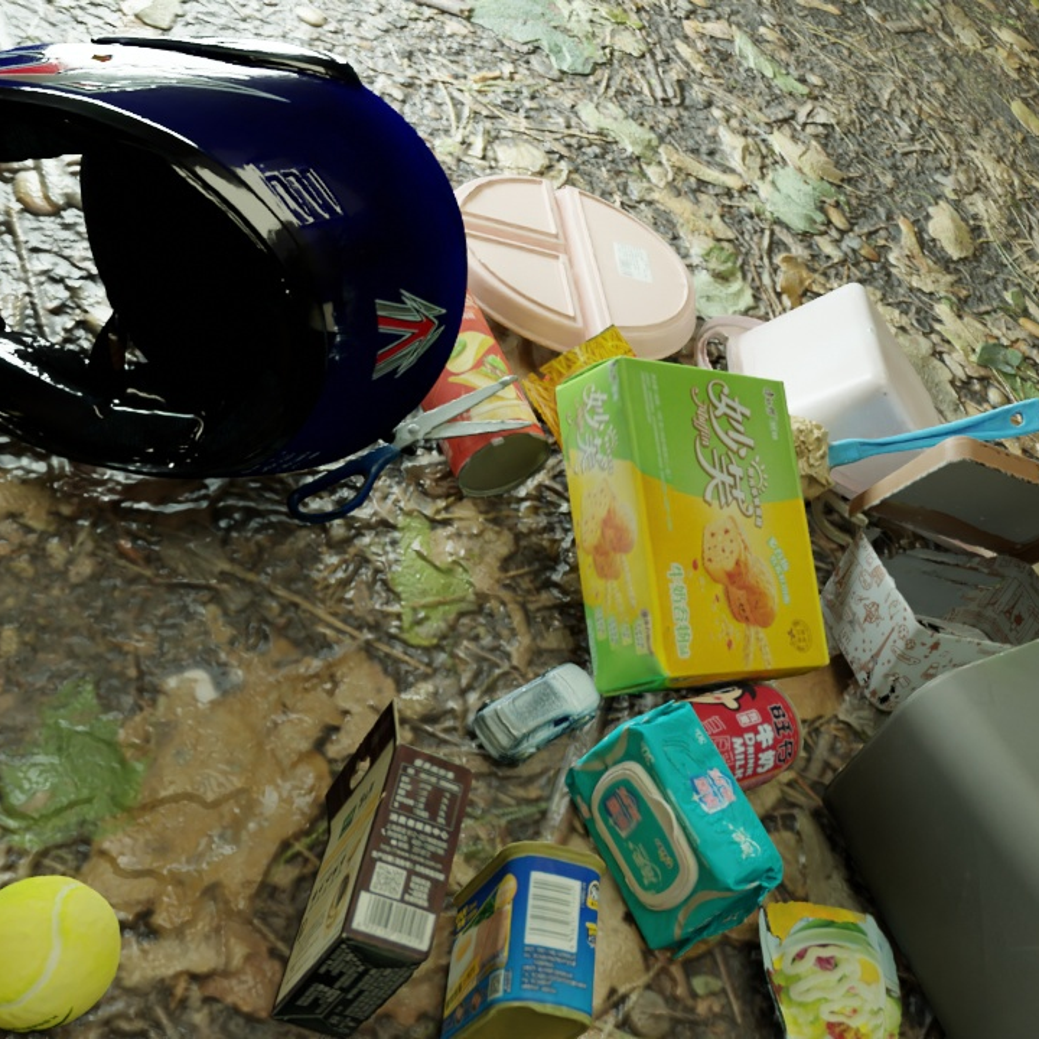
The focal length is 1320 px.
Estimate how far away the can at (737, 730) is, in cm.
84.4
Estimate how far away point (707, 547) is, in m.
0.844
